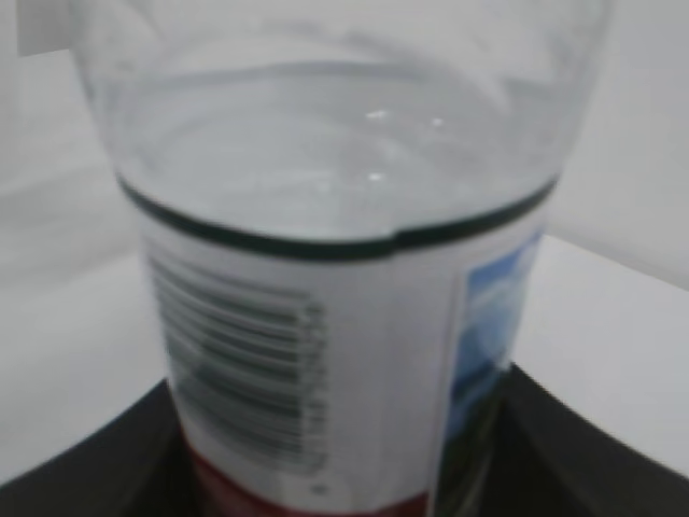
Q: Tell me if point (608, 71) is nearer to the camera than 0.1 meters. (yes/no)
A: no
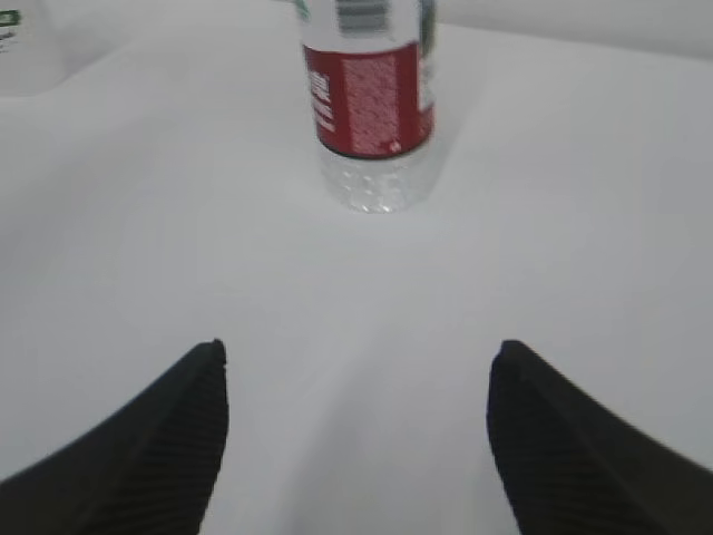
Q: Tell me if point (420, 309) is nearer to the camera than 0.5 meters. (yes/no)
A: yes
